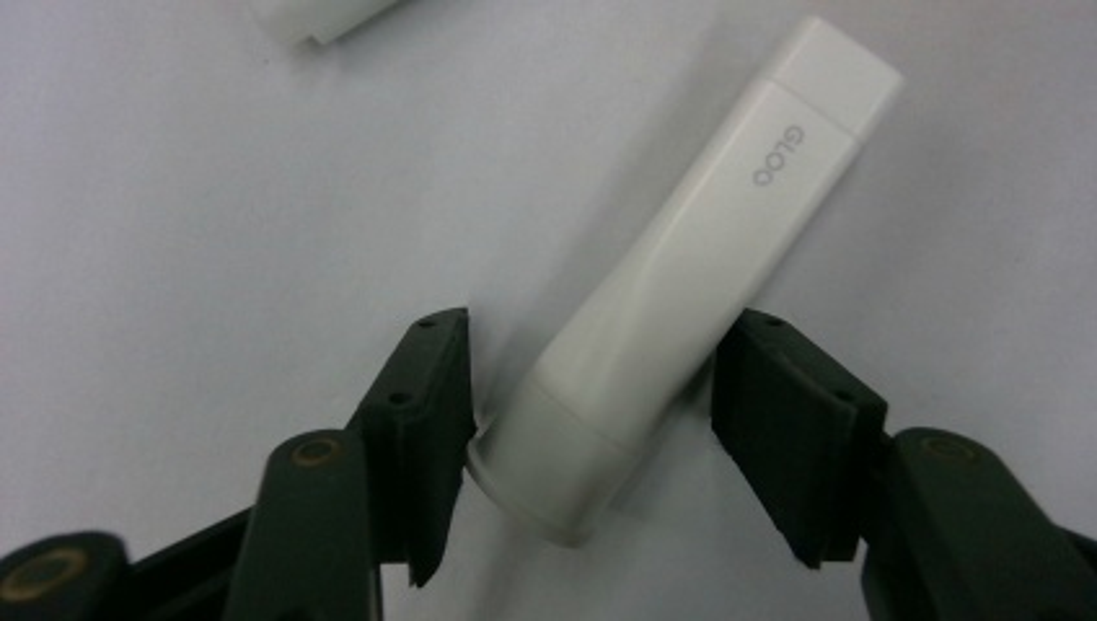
How far should the jaws open to grab the white glue stick at x=699, y=272, in m?
Answer:
Around 0.017m.
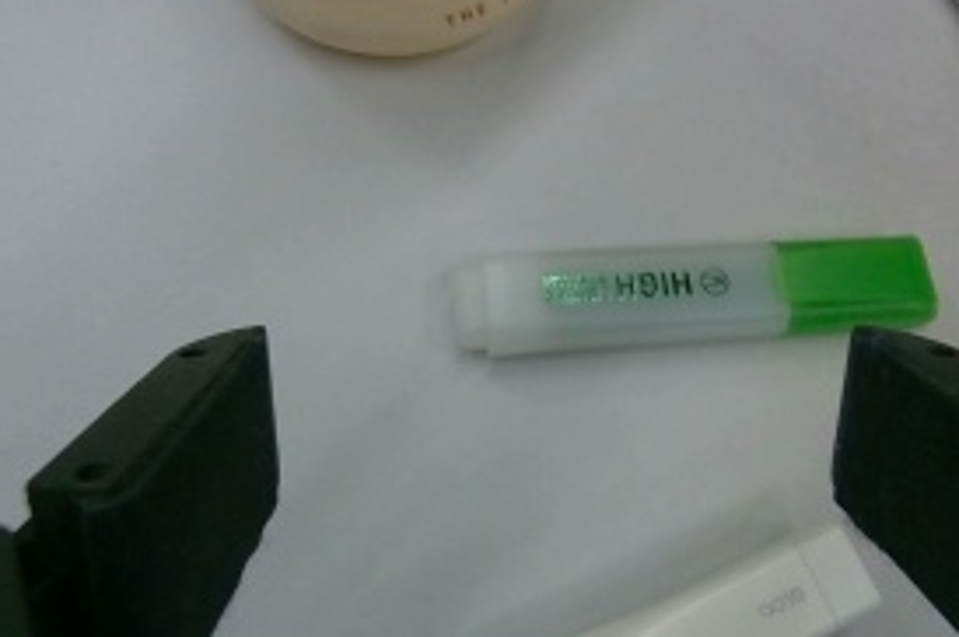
How far should the jaws open to grab the highlighter at x=694, y=295, in m?
Answer:
Around 0.024m.
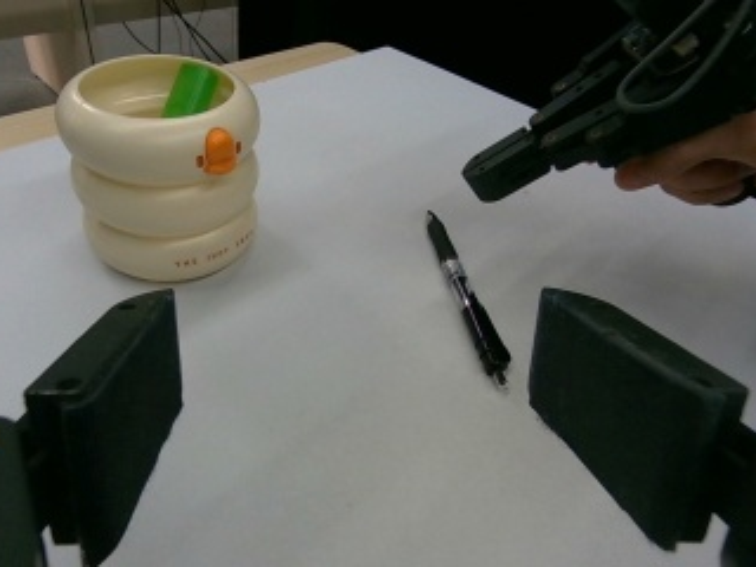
How far should the jaws open to grab the cream pot at x=159, y=166, in m?
Answer:
Around 0.094m.
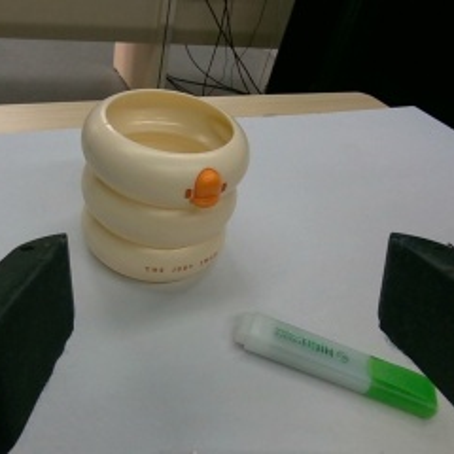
How far should the jaws open to grab the green highlighter at x=333, y=364, in m?
Answer:
Around 0.024m.
